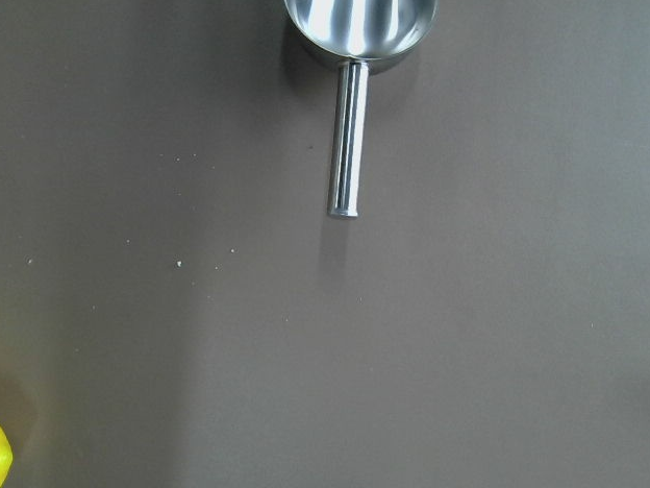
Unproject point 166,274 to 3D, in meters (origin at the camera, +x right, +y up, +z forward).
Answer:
(-0.109, -0.021, 0.330)

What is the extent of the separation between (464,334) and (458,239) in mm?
69

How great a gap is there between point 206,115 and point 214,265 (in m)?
0.10

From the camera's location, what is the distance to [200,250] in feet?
1.09

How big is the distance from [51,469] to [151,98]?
0.26 metres

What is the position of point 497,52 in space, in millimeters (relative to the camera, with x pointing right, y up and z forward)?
(125, 139, 349)

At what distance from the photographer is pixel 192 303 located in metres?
0.33

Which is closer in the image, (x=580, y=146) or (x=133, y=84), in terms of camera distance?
(x=133, y=84)

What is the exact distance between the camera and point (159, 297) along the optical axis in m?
0.33

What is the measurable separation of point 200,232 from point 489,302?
0.21 metres

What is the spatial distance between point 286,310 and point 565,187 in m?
0.22

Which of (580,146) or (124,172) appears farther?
(580,146)

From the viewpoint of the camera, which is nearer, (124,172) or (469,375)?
(124,172)

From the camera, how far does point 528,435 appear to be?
14.09 inches

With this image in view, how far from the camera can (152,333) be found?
33.0 centimetres

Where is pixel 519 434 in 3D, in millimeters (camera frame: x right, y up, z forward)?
(144, -141, 357)

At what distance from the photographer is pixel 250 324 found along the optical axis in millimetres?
337

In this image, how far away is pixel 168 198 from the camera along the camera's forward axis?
329 millimetres

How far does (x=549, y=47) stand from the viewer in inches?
13.88

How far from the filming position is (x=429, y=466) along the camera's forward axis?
1.152ft

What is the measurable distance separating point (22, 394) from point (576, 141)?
1.409 ft
